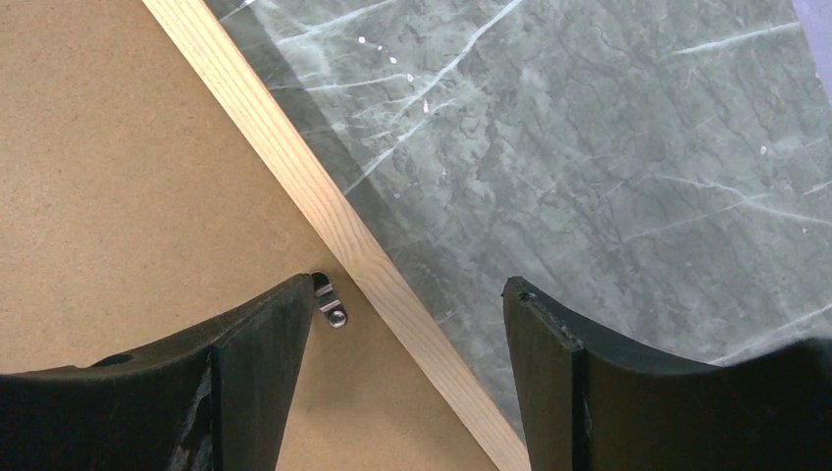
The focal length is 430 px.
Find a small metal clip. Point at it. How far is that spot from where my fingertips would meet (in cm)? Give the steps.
Where the fingertips would meet: pixel (407, 287), depth: about 14.9 cm
Small metal clip: pixel (331, 306), depth: about 16.2 cm
Forward = object depth - fingertip depth = 16.2 - 14.9 = 1.3 cm
Right of the fingertips: about -3.0 cm
Down from the fingertips: about 0.9 cm
Total distance = sqrt(forward^2 + right^2 + down^2) = sqrt(1.3^2 + (-3.0)^2 + 0.9^2) = 3.4 cm
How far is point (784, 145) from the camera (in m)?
0.200
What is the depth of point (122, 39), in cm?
14.0
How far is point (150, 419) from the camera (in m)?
0.062
